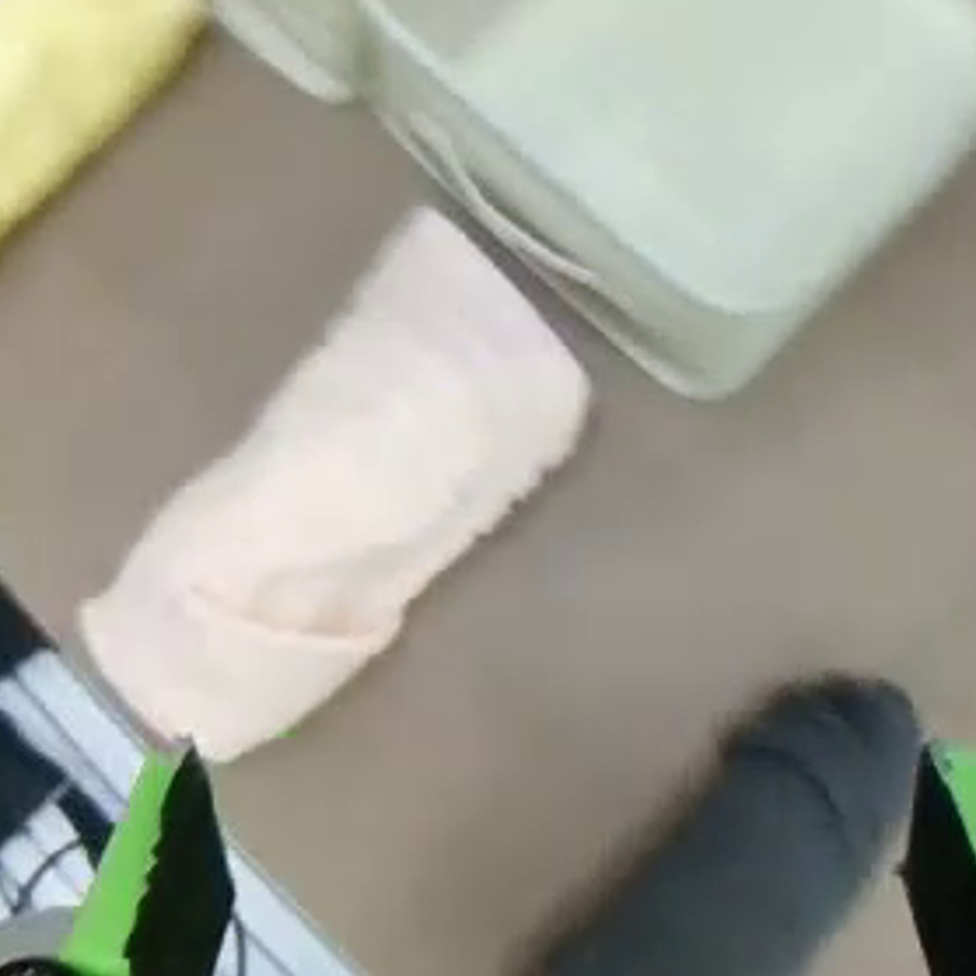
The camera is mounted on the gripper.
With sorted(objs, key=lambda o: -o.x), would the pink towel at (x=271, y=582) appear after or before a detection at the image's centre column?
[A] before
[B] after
B
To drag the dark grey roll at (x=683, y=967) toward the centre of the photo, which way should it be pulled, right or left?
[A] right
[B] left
B
